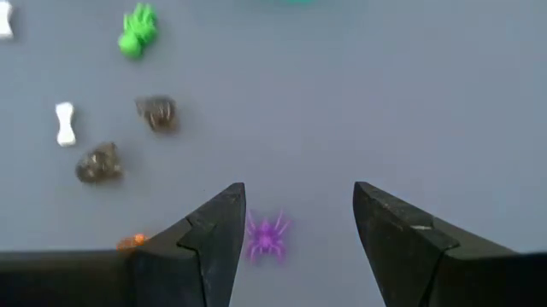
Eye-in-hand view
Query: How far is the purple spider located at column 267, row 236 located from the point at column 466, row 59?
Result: Approximately 18.2cm.
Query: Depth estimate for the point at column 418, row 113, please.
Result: Somewhere near 18.0cm.
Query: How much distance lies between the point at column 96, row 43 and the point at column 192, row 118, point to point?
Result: They're about 8.4cm apart.
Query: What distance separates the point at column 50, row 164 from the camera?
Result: It's about 15.9cm away.
